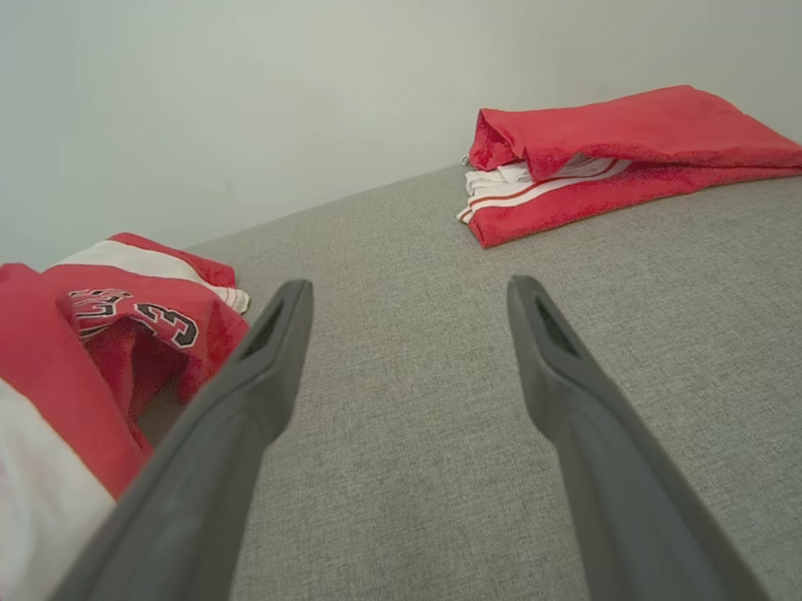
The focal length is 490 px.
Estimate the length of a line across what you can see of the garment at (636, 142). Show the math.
Actual size ≈ 21.2 cm
Edges: (467, 182), (749, 116)
Size in pixels = √((749 - 467)² + (182 - 116)²) = 290 px
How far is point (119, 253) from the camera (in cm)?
27.3
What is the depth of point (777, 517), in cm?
15.3
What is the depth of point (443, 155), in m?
0.613
